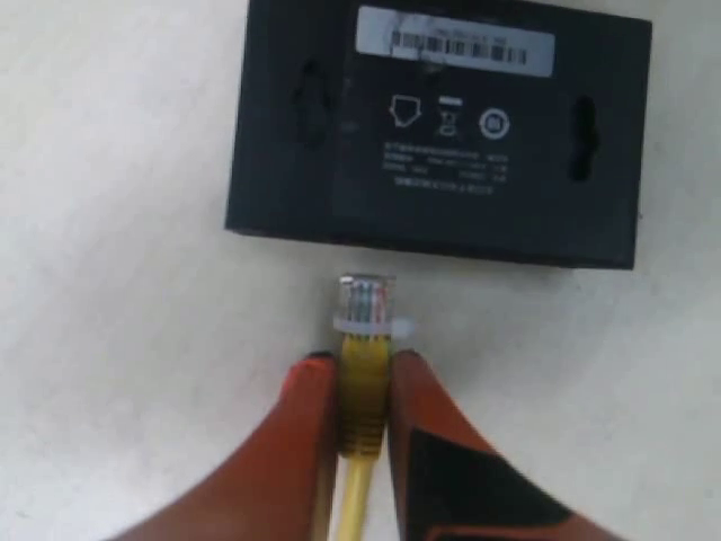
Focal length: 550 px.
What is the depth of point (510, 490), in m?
0.070
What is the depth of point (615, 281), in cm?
14.0
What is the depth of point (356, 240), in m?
0.111
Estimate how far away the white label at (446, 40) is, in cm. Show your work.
Physical size ≈ 4.1 cm
Edge pixels: (357, 28), (553, 56)
Size in the image = sqrt((553 - 357)^2 + (56 - 28)^2) = 198 px
Depth = focal length * physical size / size in the image = 550 * 4.1 / 198 = 11.4 cm
